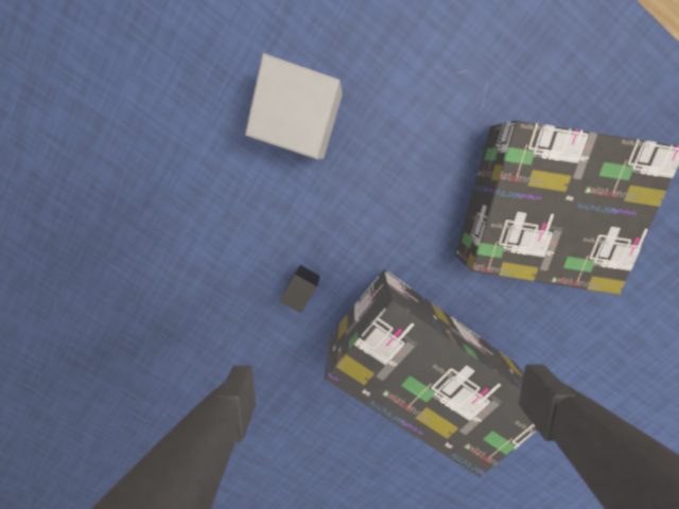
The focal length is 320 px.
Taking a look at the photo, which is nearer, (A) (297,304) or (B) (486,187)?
(B) (486,187)

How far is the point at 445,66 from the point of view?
214mm

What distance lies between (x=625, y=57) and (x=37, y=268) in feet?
1.543

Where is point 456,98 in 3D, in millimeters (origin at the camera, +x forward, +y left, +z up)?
(220, -81, 108)

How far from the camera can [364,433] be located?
1.012 feet

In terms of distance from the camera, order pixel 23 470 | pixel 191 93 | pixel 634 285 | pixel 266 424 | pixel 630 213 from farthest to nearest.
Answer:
1. pixel 23 470
2. pixel 266 424
3. pixel 634 285
4. pixel 191 93
5. pixel 630 213

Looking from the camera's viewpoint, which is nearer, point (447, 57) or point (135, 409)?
point (447, 57)

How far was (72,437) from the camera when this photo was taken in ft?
1.075

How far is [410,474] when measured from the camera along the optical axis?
32.1 centimetres

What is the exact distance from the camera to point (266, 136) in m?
0.190

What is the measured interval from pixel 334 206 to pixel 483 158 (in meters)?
0.111

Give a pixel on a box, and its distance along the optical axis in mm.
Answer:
[429,375], 216 mm

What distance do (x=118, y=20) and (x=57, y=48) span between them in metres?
0.049

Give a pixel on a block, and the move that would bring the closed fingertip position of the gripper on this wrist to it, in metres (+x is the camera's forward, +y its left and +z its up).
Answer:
(300,288), offset (0.129, 0.046, 0.020)

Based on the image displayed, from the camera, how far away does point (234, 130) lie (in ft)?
0.764

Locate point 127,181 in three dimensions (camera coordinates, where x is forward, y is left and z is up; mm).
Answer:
(247, 164, 56)

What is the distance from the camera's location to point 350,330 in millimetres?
237

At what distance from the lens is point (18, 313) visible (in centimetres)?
28.7

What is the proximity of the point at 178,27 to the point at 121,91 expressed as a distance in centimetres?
6.2
